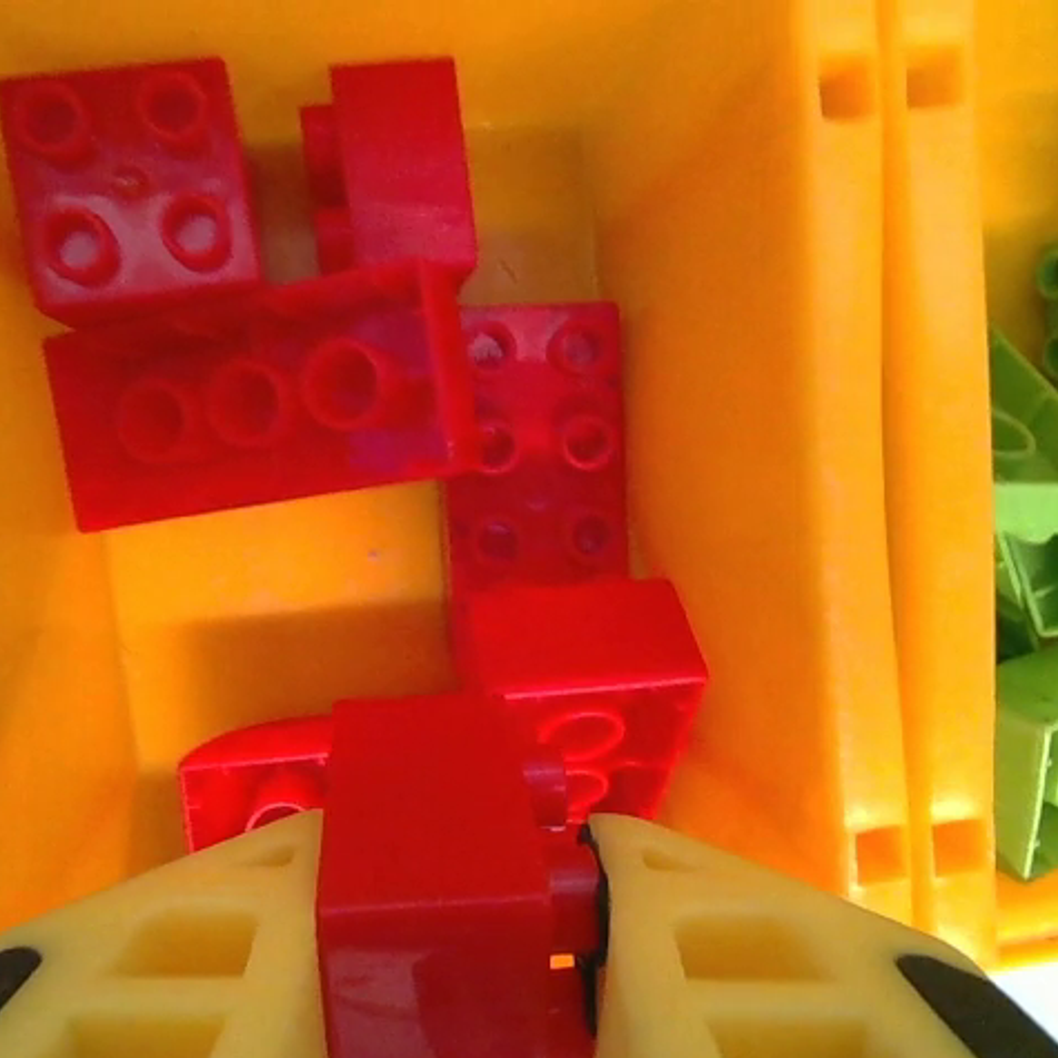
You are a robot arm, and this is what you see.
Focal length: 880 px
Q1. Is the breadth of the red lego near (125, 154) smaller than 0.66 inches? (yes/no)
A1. no

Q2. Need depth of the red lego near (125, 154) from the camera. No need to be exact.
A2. The depth is 0.12 metres.

